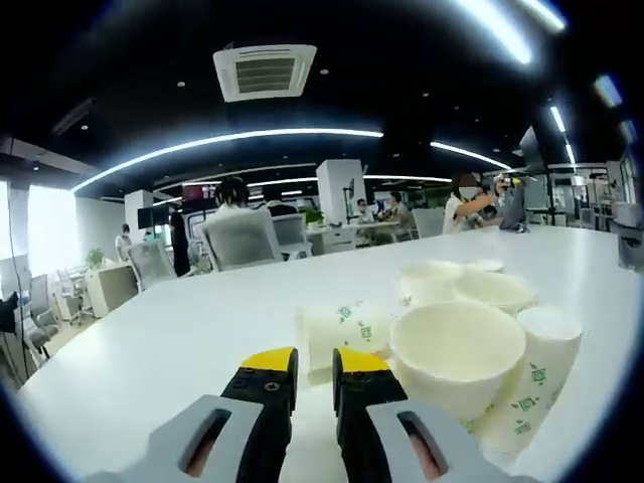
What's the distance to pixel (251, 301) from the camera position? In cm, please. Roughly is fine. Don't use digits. Forty-two centimetres
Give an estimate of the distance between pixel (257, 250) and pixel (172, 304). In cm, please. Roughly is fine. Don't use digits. Sixty-six centimetres
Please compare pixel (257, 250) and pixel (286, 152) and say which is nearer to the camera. Pixel (257, 250)
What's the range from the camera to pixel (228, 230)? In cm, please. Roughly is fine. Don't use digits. One hundred four centimetres
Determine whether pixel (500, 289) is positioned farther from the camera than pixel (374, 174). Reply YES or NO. NO
